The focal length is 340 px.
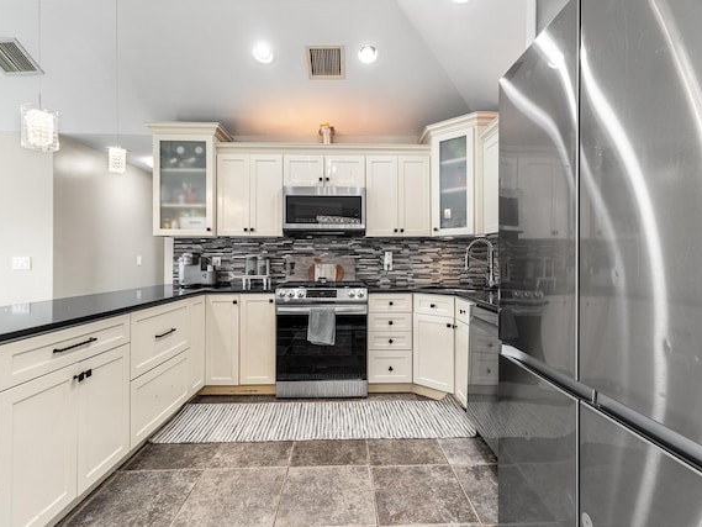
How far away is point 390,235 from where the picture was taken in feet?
10.7

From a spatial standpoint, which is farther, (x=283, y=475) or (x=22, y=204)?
(x=22, y=204)

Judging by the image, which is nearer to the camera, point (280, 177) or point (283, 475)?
point (283, 475)

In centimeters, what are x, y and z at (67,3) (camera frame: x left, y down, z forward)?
(219, -201, 263)

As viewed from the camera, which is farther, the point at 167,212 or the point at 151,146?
the point at 151,146

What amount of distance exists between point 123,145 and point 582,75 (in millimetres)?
4249

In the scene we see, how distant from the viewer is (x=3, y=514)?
3.74 ft

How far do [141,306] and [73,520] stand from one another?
983 millimetres

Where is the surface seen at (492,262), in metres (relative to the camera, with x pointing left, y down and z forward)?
(-1.29, -0.01, 3.14)

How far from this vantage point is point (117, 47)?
2866 mm

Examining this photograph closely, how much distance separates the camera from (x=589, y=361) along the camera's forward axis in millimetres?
743

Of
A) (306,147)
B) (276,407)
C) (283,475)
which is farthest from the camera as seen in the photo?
(306,147)

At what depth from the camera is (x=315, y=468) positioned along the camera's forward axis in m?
1.89

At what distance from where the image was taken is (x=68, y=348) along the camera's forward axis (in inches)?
55.5

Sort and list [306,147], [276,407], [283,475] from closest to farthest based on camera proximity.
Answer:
[283,475] < [276,407] < [306,147]

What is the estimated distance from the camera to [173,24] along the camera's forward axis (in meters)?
2.75

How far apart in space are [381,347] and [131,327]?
1.87 meters

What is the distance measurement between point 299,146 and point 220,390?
229 centimetres

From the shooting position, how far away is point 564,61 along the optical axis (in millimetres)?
817

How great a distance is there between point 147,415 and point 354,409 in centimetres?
140

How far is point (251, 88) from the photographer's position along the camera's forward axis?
10.3 ft

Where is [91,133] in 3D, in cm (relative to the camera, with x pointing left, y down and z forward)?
(260, -130, 342)

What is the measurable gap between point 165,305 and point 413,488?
182cm
